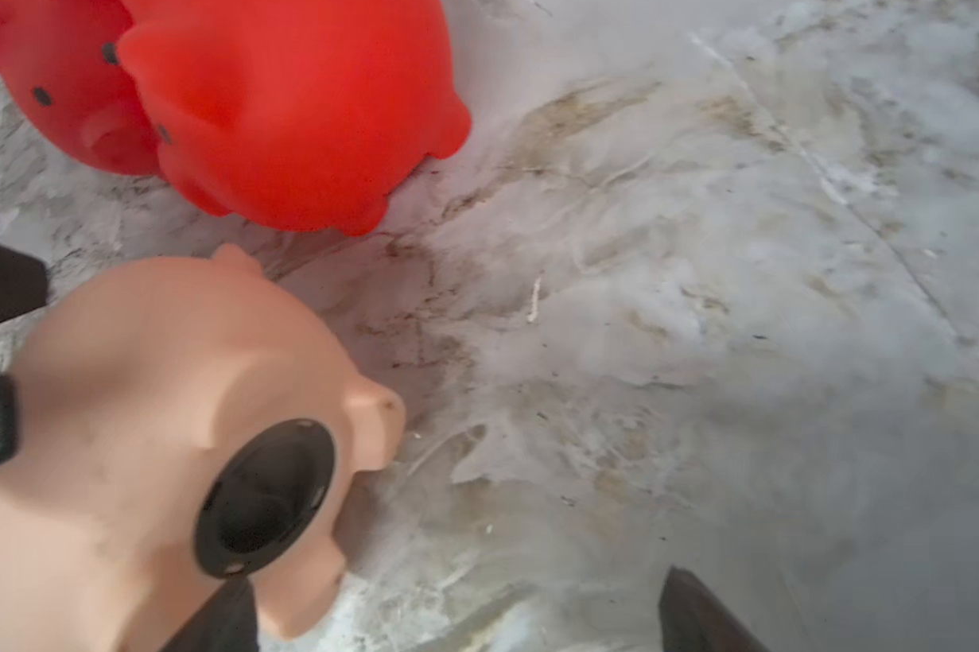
### to point at the red piggy bank at (282, 50) how must the gripper move in left right and up down
Roughly is fine.
0.06 m left and 0.08 m up

### how far to the peach piggy bank at (203, 414) from gripper tips in each direction
Roughly is fine.
0.06 m left, 0.01 m up and 0.03 m forward

### How far does the TCP still need to travel forward to reach the level of the red piggy bank at (282, 50)? Roughly is fine.
0.11 m

